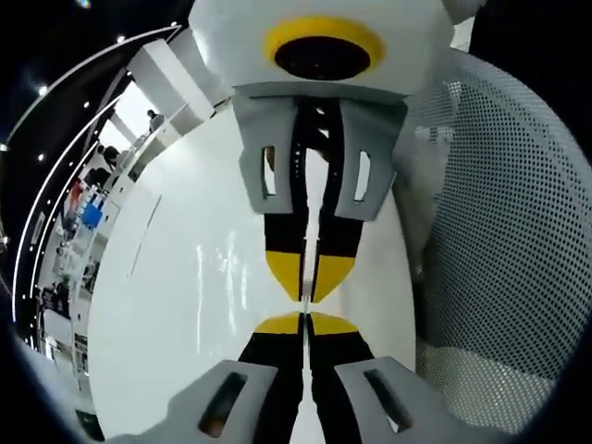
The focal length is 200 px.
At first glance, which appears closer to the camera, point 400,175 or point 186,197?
point 400,175

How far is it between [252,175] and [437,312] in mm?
187

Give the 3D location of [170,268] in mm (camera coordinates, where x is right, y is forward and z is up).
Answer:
(-239, 295, -83)

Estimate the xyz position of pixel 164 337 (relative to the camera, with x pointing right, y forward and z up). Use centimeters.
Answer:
(-22.6, 22.3, -18.7)

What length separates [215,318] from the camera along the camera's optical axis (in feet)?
0.691

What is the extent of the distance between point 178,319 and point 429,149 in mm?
398

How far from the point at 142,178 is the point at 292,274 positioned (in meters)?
1.161

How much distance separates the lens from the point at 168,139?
2313 millimetres

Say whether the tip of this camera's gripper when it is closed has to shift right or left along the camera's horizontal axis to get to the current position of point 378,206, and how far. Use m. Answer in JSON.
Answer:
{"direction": "right", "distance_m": 0.045}

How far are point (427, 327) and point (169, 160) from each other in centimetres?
93.5

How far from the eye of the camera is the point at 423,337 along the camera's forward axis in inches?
5.22

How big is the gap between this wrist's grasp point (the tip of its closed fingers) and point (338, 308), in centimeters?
6.5

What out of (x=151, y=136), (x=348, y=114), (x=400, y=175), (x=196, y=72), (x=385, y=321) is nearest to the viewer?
(x=348, y=114)

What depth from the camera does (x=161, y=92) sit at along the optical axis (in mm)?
2501

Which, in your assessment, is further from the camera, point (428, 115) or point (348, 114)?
point (428, 115)

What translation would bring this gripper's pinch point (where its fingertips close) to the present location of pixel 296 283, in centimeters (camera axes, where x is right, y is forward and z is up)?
(-0.1, 0.3, 1.1)

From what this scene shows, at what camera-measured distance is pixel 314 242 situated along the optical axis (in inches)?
8.54

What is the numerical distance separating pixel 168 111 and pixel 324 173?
177.38 inches

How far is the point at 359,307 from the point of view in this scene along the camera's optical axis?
0.163 metres

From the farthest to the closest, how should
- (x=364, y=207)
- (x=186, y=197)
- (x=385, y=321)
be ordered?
(x=186, y=197)
(x=385, y=321)
(x=364, y=207)

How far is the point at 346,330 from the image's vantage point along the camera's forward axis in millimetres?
80

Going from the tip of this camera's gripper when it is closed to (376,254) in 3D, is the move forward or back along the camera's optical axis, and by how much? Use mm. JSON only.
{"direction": "forward", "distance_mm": 58}

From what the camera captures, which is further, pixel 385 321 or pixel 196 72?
pixel 196 72

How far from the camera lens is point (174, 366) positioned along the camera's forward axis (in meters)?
0.188

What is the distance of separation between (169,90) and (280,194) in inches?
173.32

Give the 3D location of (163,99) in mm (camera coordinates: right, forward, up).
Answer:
(-2839, 2656, 2556)

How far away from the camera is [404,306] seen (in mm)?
146
